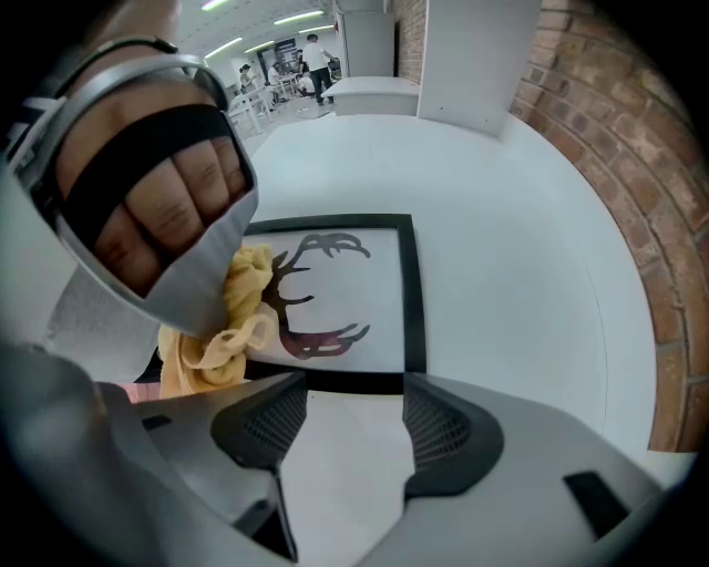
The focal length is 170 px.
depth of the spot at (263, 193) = 20 cm
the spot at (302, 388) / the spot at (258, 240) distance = 15 cm
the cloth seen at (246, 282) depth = 11 cm
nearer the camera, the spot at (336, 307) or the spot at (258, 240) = the spot at (336, 307)
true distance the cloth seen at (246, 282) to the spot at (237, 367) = 6 cm
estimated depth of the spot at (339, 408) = 11 cm
